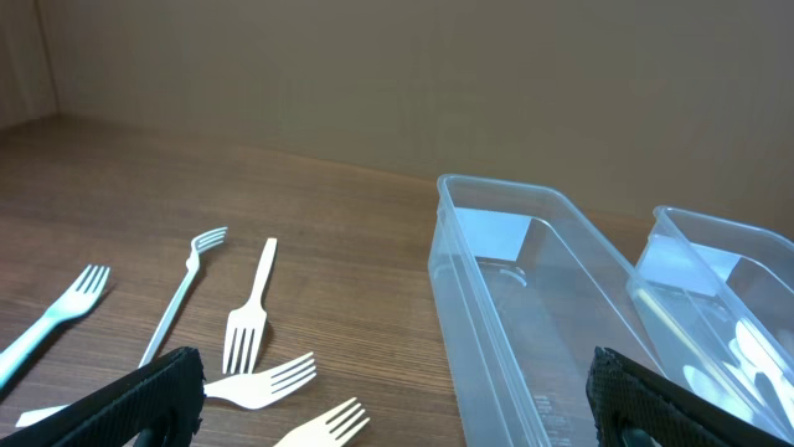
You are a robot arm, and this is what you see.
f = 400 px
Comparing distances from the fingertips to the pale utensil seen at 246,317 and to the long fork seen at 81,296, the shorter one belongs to the pale utensil.
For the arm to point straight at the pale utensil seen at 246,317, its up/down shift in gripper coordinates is 0.133 m down.
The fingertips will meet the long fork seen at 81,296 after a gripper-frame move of 0.246 m left, 0.114 m down and 0.182 m forward.
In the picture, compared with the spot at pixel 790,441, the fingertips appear higher.
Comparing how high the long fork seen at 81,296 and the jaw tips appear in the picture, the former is higher.
